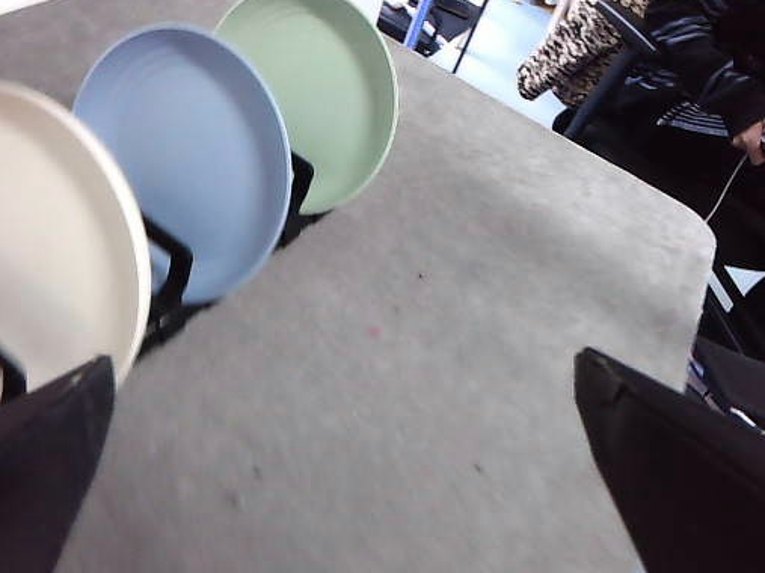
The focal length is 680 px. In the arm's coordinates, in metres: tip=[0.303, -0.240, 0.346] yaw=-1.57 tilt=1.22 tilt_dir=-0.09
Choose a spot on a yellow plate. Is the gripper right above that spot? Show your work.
Yellow plate: pixel (5, 228)
Spot straight below the gripper: below the image
Error right in the image ≈ -0.175 m
Error up in the image ≈ 0.267 m
Image right, in the arm's axes = (cos(yaw), sin(yaw)) = (cos(-1.57), sin(-1.57)) = (0.001, -1.000)
Image up, in the arm's axes = (-sin(yaw), cos(yaw)) = (1.000, 0.001)
Move = error right · image right + error up · image up = -0.175 · (0.001, -1.000) + 0.267 · (1.000, 0.001) = (0.267, 0.175) m
New position = tip + move = (0.303, -0.240) + (0.267, 0.175) = (0.570, -0.065) m
Length of the move = √(0.267² + 0.175²) = 0.319 m
Lined up (within 0.02 m)? 0.319 ≥ 0.02, so no
